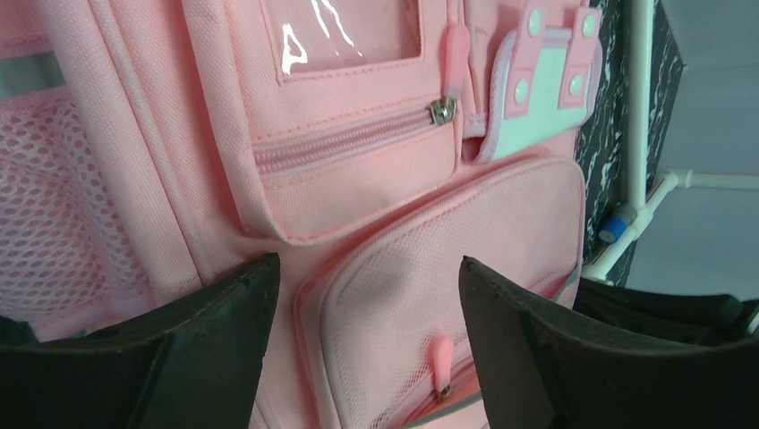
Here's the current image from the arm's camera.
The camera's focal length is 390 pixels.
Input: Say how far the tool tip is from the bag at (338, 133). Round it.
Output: about 2 in
